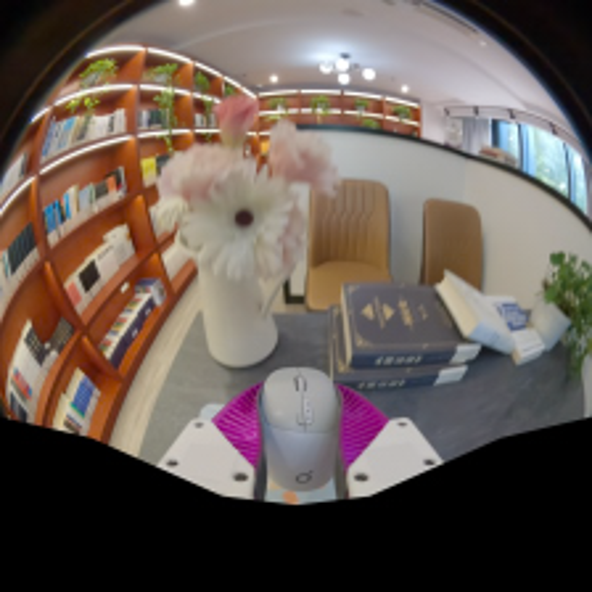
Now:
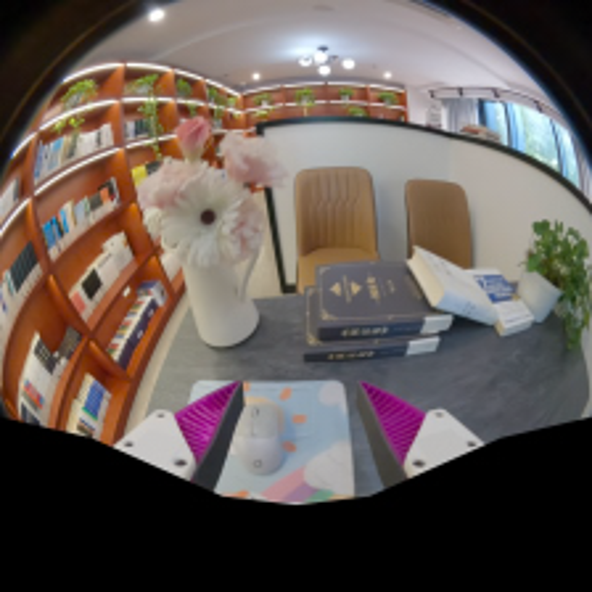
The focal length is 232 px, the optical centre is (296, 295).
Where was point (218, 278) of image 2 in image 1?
[241, 291]
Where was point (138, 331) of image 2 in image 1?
[133, 330]
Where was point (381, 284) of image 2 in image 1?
[413, 309]
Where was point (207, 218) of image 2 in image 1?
[243, 219]
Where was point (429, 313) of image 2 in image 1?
[459, 342]
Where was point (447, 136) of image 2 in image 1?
[465, 156]
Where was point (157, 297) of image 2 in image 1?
[155, 295]
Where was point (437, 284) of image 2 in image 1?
[470, 313]
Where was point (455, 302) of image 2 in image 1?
[485, 332]
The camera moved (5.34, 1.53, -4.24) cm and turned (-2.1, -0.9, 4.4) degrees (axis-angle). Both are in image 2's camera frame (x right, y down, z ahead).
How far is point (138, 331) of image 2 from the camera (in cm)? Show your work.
In image 1: (133, 330)
Lens distortion: too large to triangulate
Estimated depth ≈ 134.5 cm
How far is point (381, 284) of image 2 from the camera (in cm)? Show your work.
In image 1: (413, 309)
Lens distortion: too large to triangulate
Estimated depth ≈ 40.3 cm
